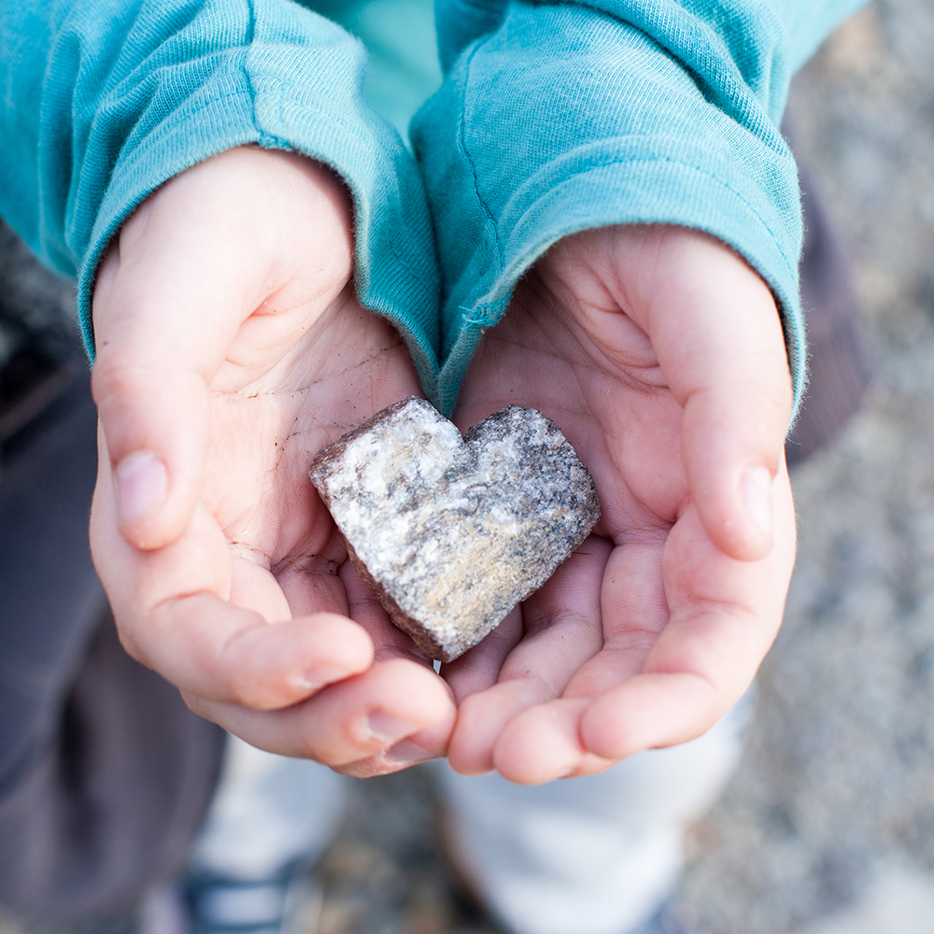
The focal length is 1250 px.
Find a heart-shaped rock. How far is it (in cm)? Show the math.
Location: (456, 515)
Opposite edges: (330, 509), (596, 520)
Apparent size = sqrt((596 - 330)^2 + (520 - 509)^2) = 266 px
True size ≈ 5.2 cm
Depth = focal length * true size / apparent size = 1250 * 5.2 / 266 = 24.4 cm
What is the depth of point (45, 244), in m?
0.270
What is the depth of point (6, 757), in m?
0.282
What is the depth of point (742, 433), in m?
0.204
